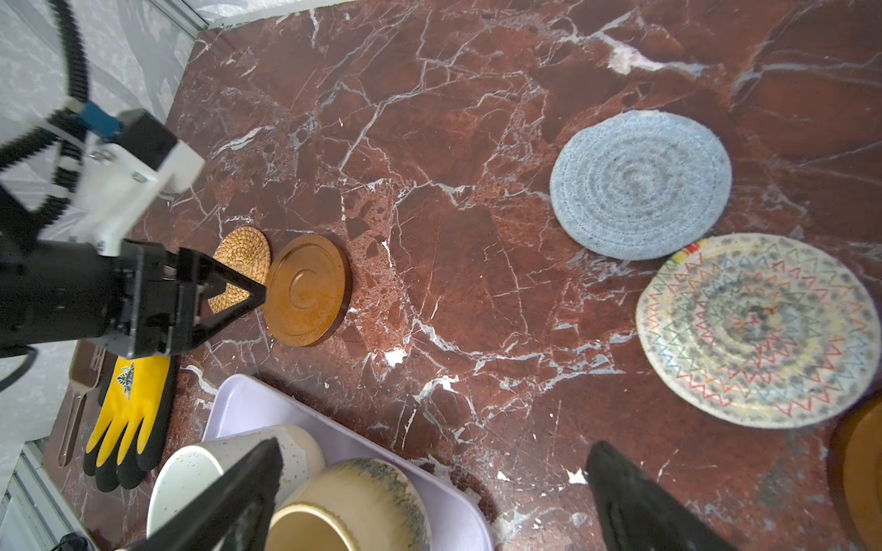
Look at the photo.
**What is the two-direction offset between the gripper axis and the grey-blue coaster @ column 641, row 175 in cm?**
right 15.4 centimetres and up 4.9 centimetres

**Tell me the sideways offset of the beige coaster @ column 243, row 249 relative to the end effector. Measure in cm.**
left 22.0 centimetres

**Relative to the gripper, is the lilac tray @ column 252, row 406 on the left?**
yes

**Ignoring left-right and up-down, how far ahead of the fingers along the gripper's pointing direction is the beige coaster @ column 243, row 249 in cm?**
approx. 29.1 centimetres

